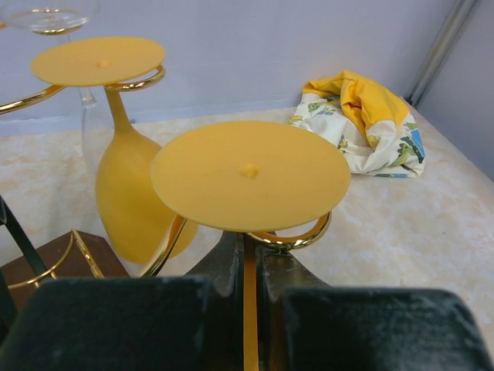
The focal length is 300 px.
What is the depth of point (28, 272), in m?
0.331
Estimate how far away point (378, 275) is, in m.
0.388
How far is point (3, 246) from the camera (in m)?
0.370
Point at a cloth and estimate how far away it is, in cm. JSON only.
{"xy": [347, 108], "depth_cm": 49.5}
